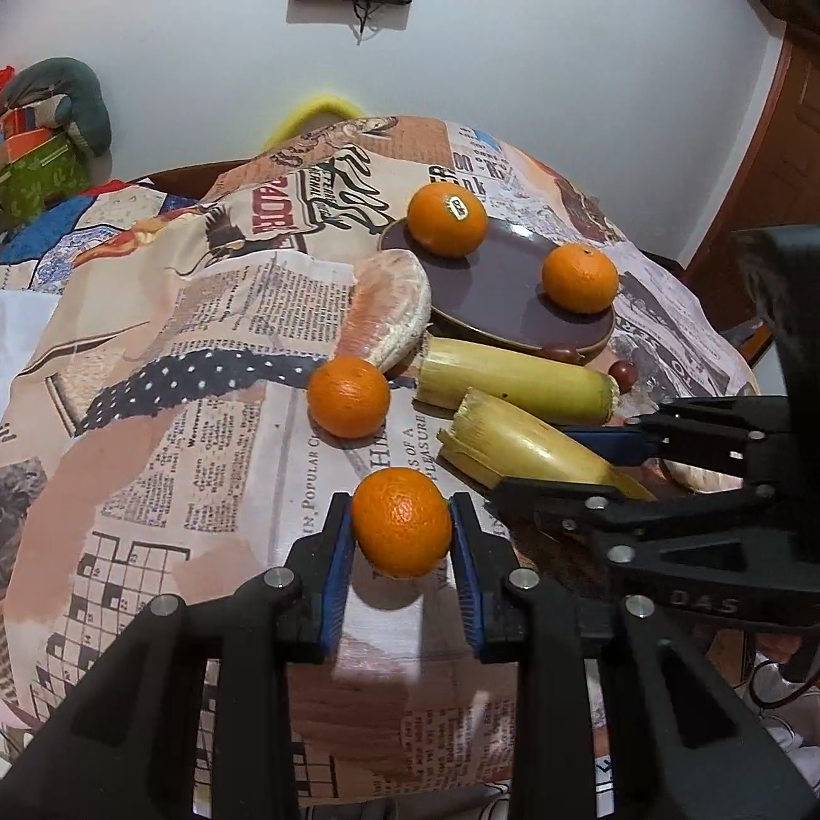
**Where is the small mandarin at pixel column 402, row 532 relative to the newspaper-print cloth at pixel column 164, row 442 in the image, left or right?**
right

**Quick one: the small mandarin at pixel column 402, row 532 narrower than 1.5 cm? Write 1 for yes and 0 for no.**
0

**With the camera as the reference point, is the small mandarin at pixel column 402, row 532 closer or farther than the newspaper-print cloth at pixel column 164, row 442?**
closer

